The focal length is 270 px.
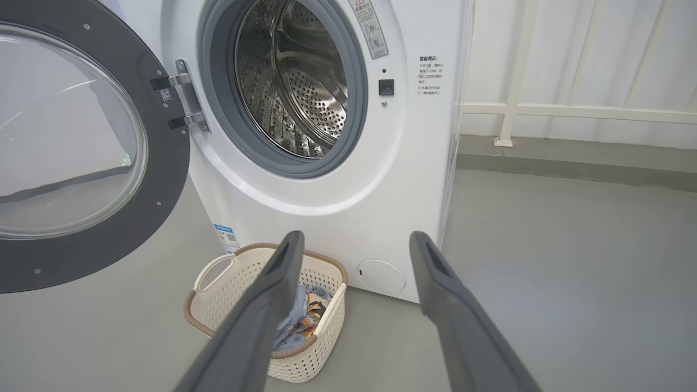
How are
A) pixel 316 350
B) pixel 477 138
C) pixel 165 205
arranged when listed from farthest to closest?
pixel 477 138 → pixel 165 205 → pixel 316 350

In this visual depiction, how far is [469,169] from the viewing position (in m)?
1.08

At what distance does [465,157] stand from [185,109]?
94.6 cm

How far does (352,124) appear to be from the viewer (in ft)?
1.34

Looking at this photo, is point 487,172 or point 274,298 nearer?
point 274,298

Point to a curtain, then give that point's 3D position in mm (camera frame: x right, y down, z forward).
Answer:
(557, 54), at (713, -474, 890)

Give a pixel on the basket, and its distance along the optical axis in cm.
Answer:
(228, 283), 55.6 cm

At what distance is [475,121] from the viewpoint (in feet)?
3.65

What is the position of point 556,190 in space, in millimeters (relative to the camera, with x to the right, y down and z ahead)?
(706, -15, 897)

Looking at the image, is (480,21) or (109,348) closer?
(109,348)

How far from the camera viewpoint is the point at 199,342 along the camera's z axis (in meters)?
0.54

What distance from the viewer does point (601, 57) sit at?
33.25 inches

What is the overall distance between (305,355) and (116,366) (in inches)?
17.26

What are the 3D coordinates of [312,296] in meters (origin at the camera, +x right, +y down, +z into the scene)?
(-0.064, 0.191, 0.506)

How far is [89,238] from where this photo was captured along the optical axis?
409mm

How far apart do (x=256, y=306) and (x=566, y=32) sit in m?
1.21

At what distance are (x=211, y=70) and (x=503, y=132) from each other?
102.1 centimetres

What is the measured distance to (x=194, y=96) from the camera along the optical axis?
49.6 centimetres

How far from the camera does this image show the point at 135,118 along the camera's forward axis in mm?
421
